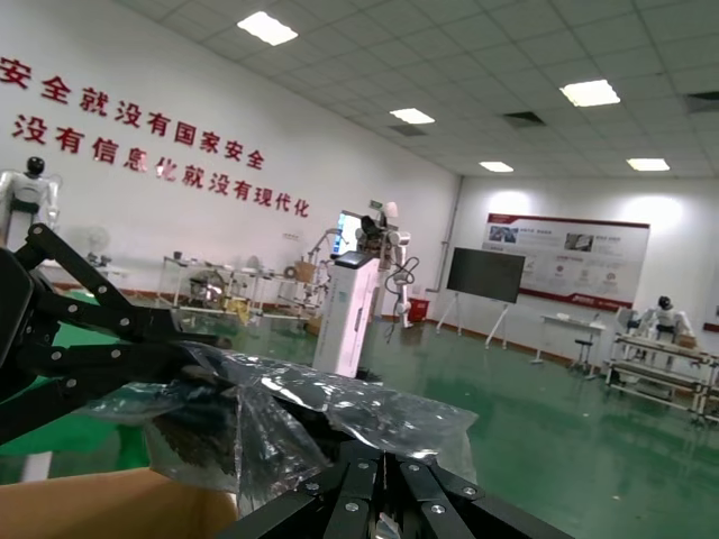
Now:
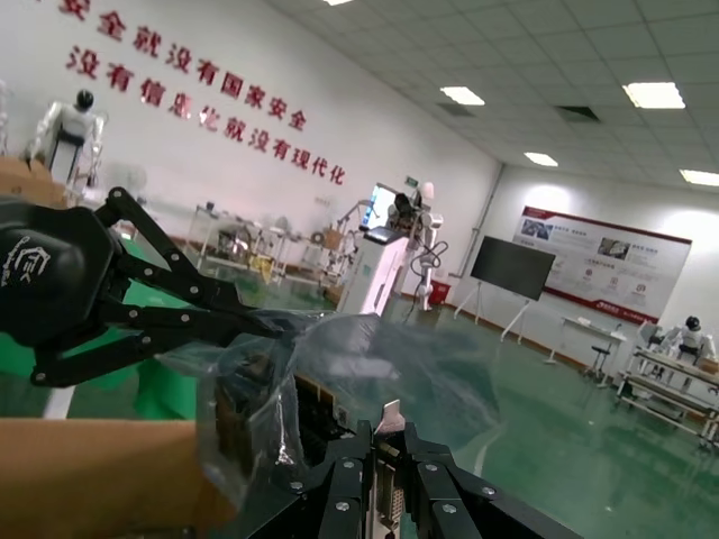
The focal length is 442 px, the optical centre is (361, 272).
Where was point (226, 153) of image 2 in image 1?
[187, 201]
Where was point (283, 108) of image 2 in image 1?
[239, 150]
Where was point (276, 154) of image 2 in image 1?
[238, 195]
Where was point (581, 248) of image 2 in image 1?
[548, 246]
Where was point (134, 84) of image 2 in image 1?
[85, 145]
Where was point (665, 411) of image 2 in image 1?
[654, 392]
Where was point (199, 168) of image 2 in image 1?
[162, 220]
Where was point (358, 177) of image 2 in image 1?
[323, 208]
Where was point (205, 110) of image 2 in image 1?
[160, 162]
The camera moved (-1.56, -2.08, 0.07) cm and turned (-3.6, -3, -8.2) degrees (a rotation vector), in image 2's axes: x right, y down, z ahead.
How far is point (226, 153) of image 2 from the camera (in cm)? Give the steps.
In image 1: (187, 201)
Lens distortion: small
Corrected for the turn = (187, 201) rotated by (3.6, 3, 8.2) degrees = (225, 151)
Shift in y = 151 - 153 = -2 px, too small to triangulate
Depth by eye ≈ 584.4 cm
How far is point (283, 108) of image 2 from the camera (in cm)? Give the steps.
In image 1: (239, 150)
Lens distortion: small
Corrected for the turn = (239, 150) rotated by (3.6, 3, 8.2) degrees = (282, 107)
Shift in x = 282 - 283 = -1 px, too small to triangulate
Depth by eye ≈ 598.0 cm
